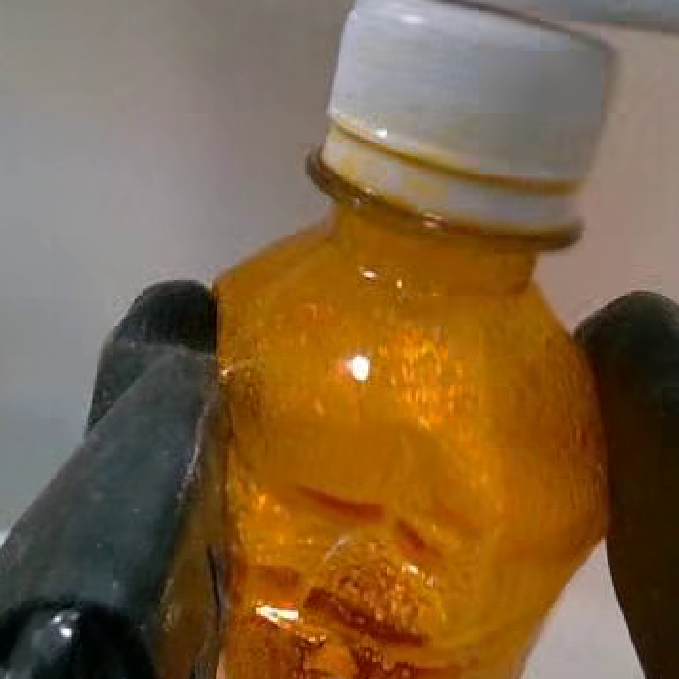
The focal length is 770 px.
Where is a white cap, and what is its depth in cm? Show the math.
Pixel: (491, 96)
Endpoints: (334, 86), (595, 142)
Span in the image = sqrt((595 - 334)^2 + (142 - 86)^2) = 267 px
Real span: about 2.4 cm
Distance from the camera = focal length * real span / span in the image = 770 * 2.4 / 267 = 6.9 cm
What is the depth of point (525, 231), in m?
0.07
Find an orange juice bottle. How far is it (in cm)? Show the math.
Pixel: (418, 487)
Endpoints: (226, 386), (594, 391)
Span in the image = sqrt((594 - 226)^2 + (391 - 386)^2) = 368 px
Real span: about 4.0 cm
Distance from the camera = focal length * real span / span in the image = 770 * 4.0 / 368 = 8.4 cm
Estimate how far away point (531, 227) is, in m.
0.07
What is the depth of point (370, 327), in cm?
7.7
